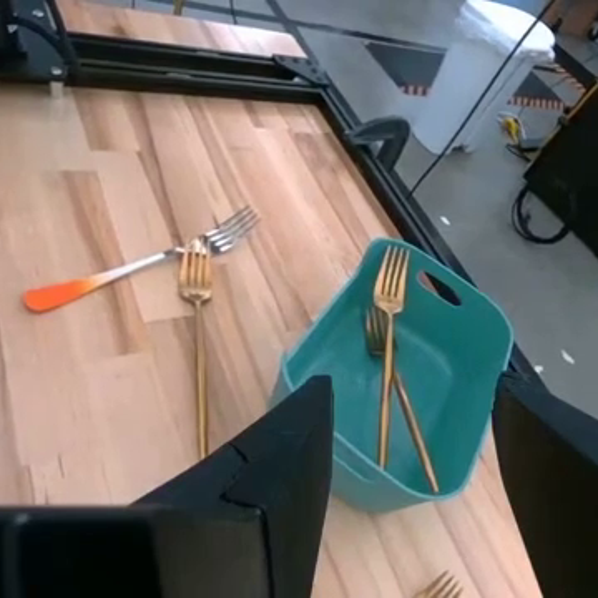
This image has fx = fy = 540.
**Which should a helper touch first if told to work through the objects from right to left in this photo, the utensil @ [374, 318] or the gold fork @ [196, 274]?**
The utensil

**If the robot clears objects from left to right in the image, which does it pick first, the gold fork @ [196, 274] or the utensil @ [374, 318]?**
The gold fork

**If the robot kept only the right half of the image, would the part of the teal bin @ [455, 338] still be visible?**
Yes

